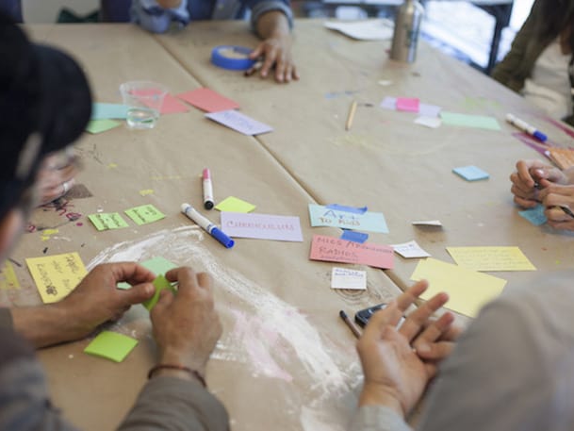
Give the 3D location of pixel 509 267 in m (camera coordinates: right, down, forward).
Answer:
(0.45, 0.10, 1.30)

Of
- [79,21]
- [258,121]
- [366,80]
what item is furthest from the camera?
[79,21]

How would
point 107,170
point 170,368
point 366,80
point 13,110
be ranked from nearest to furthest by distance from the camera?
point 13,110
point 170,368
point 107,170
point 366,80

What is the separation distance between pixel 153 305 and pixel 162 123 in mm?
798

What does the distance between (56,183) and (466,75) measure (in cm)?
152

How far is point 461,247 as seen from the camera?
1.35 meters

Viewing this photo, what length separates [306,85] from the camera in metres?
2.09

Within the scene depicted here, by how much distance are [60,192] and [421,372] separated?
33.2 inches

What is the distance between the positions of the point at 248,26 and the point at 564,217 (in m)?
1.57

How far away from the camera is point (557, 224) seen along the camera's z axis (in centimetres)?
143

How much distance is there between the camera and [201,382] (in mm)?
938

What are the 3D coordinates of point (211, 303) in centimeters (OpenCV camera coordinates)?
(-12, 14, 104)

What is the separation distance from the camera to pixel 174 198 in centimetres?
142

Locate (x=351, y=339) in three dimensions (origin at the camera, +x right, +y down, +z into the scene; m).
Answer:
(0.11, 0.21, 1.07)

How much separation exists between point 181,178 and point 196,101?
46cm

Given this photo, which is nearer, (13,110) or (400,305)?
(13,110)

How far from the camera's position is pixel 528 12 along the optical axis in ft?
7.48

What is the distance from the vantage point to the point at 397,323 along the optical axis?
1.04 metres

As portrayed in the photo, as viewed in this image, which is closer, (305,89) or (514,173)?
(514,173)

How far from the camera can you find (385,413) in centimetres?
89

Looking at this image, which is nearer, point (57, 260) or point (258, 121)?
point (57, 260)

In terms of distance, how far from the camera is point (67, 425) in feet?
2.44

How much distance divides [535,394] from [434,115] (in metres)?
1.45
